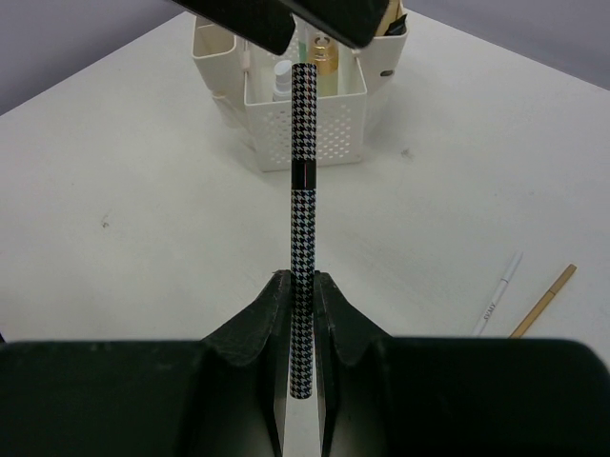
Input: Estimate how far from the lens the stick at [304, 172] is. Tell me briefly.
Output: Maybe 140 mm.
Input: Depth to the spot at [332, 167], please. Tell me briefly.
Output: It's roughly 440 mm from the lens.
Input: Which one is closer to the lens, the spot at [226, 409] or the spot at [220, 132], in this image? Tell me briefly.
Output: That would be the spot at [226, 409].
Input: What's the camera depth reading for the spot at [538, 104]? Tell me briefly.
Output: Approximately 472 mm.
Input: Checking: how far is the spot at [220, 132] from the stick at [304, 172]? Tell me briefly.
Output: It's about 372 mm.
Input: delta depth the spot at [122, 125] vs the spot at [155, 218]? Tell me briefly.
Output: 86 mm farther.
